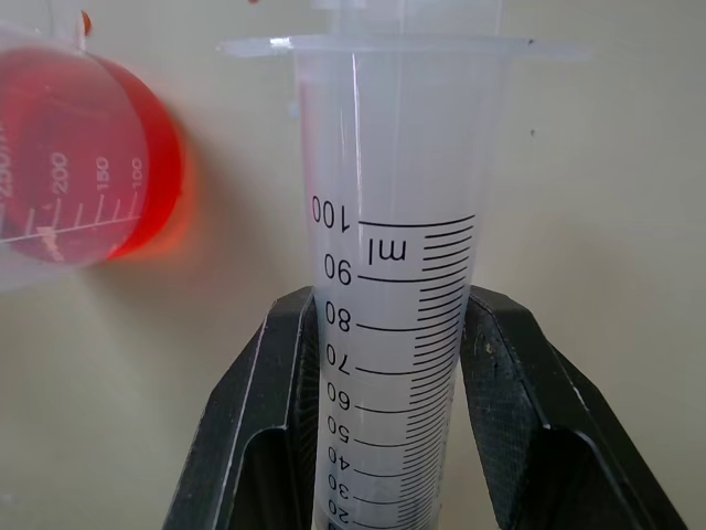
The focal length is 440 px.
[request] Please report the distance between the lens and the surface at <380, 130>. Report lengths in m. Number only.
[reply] 0.067
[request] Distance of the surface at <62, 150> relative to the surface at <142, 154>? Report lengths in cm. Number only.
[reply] 2.7
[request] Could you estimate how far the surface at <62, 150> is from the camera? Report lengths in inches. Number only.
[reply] 4.0
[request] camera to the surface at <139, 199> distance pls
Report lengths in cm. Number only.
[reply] 13.0
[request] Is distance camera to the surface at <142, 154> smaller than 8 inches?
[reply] Yep
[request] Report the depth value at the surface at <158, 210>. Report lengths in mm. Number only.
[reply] 143
